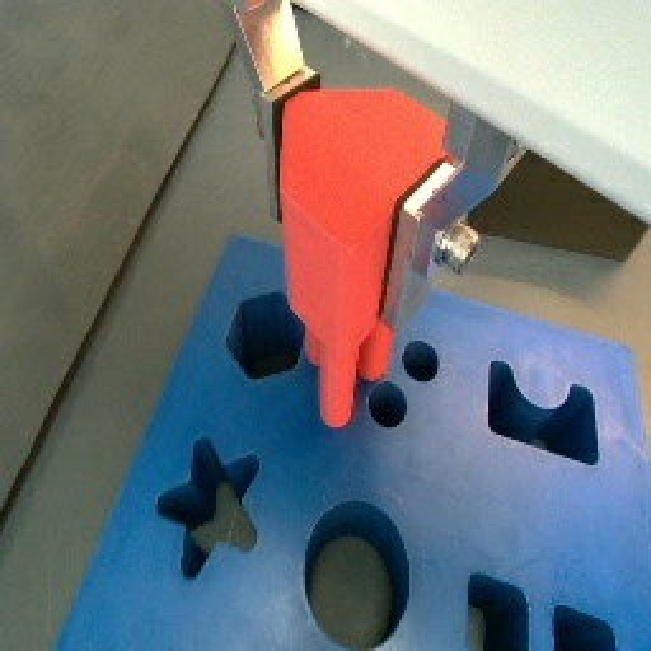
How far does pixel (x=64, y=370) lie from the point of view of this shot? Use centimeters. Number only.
24.9
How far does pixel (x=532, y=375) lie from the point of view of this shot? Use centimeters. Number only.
19.8
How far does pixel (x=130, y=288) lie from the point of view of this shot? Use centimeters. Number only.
28.7
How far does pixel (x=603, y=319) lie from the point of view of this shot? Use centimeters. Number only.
27.2
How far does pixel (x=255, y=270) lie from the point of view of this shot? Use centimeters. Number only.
22.7
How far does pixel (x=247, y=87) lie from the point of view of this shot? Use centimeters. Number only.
39.8
